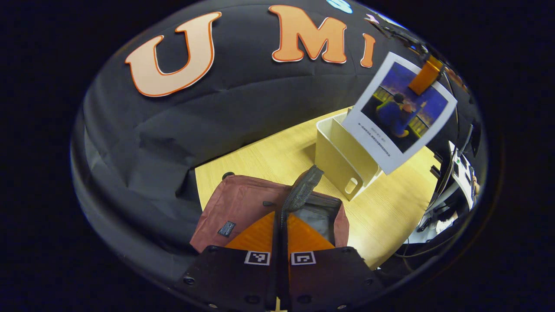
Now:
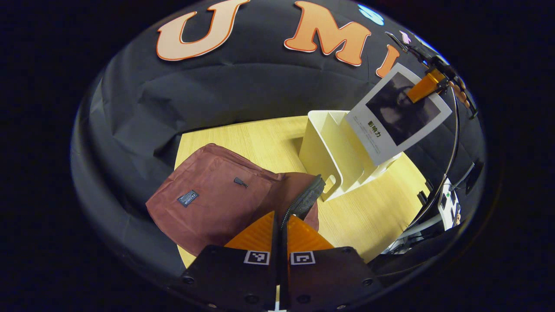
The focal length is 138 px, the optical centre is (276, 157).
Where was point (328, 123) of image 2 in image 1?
[334, 129]
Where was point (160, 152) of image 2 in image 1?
[180, 192]
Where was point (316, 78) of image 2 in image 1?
[309, 85]
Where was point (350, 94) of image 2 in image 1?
[344, 90]
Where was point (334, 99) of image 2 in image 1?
[329, 100]
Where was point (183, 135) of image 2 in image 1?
[196, 169]
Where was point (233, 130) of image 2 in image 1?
[244, 154]
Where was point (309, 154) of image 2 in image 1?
[325, 162]
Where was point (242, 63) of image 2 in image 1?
[236, 87]
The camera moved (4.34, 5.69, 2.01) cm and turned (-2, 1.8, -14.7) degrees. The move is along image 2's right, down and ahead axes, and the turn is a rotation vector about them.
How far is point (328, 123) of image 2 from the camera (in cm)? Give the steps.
Match in image 1: (334, 129)
Lens distortion: too large to triangulate
Estimated depth ≈ 44.7 cm
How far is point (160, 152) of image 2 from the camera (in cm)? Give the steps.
Match in image 1: (180, 192)
Lens distortion: too large to triangulate
Estimated depth ≈ 42.5 cm
